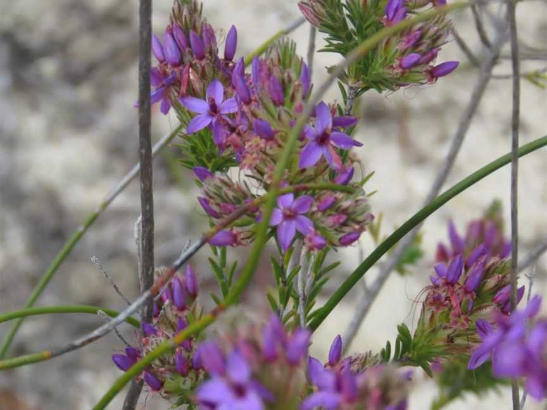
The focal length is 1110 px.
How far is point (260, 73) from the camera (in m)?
0.269
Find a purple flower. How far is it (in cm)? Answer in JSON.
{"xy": [504, 341], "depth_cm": 22.4}
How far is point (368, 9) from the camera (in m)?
0.283
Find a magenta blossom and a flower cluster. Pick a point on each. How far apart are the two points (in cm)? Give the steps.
Magenta blossom: at (325, 141), depth ~ 26.3 cm
Flower cluster: at (468, 285), depth ~ 28.1 cm
Gap across the image ~ 5.1 cm
Depth gap = 28.1 - 26.3 = 1.8 cm
Total distance = sqrt(gap across the image**2 + depth gap**2) = sqrt(5.1**2 + 1.8**2) = 5.4 cm
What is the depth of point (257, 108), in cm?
26.9
